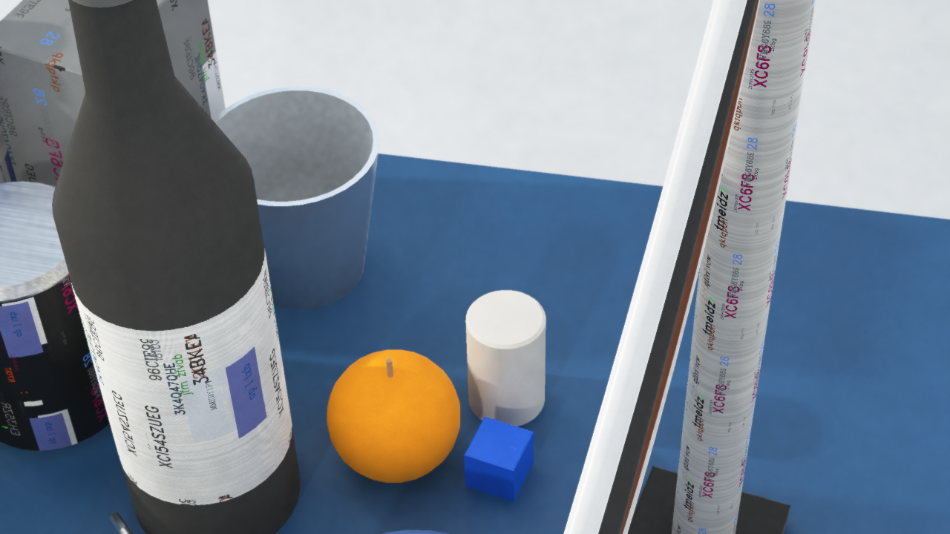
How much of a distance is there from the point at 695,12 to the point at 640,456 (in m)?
2.037

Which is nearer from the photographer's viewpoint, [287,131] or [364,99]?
[287,131]

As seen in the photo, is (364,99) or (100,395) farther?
(364,99)

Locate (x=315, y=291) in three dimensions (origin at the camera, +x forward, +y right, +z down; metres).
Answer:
(0.843, -0.079, 0.012)

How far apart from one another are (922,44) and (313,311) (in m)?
1.722

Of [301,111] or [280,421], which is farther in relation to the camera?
[301,111]

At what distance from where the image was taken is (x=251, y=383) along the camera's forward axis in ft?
2.250

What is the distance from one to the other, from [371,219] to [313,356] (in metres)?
0.099

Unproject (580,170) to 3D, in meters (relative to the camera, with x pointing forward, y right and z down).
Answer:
(2.219, 0.138, -0.126)

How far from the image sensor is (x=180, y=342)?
0.648 meters

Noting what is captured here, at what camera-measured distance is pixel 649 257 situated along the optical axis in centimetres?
45.2

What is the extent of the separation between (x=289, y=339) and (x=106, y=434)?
0.100 meters

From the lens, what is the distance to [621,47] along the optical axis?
2396mm

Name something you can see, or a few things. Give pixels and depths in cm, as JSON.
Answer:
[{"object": "cube", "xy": [499, 458], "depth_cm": 75.5}]

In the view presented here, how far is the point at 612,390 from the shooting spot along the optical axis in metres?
0.448

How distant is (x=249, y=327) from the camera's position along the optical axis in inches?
26.24

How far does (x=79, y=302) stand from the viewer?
657mm

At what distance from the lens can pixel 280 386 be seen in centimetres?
71.6
